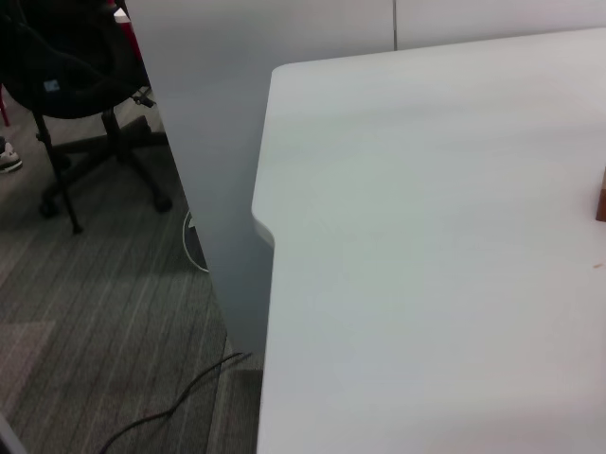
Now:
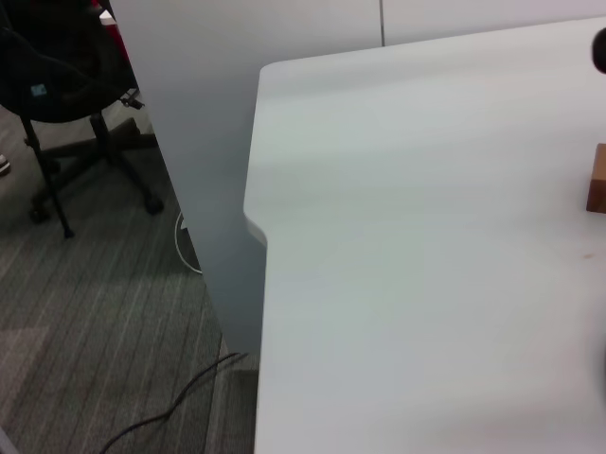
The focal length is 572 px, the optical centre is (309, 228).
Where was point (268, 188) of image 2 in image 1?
[277, 189]
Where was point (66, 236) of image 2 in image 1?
[75, 232]
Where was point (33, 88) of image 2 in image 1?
[46, 84]
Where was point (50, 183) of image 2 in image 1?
[60, 179]
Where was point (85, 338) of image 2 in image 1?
[91, 333]
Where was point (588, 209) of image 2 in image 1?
[597, 219]
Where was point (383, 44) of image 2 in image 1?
[395, 48]
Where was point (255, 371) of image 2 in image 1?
[258, 371]
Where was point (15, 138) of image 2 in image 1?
[27, 133]
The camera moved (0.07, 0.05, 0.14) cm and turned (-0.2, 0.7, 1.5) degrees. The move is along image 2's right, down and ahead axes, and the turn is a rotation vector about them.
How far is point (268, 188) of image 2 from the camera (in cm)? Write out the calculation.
Match in image 1: (277, 189)
Lens distortion: small
Without the rotation = (277, 189) rotated by (0.2, -0.7, -1.5) degrees = (269, 188)
Disparity in x = 269 - 268 = 1 px, too small to triangulate
Estimated depth ≈ 53.9 cm
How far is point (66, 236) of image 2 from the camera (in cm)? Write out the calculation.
Match in image 1: (75, 232)
Lens distortion: small
Without the rotation = (75, 232) rotated by (0.2, -0.7, -1.5) degrees = (67, 236)
Disparity in x = 67 - 66 = 1 px, too small to triangulate
Estimated depth ≈ 188.0 cm
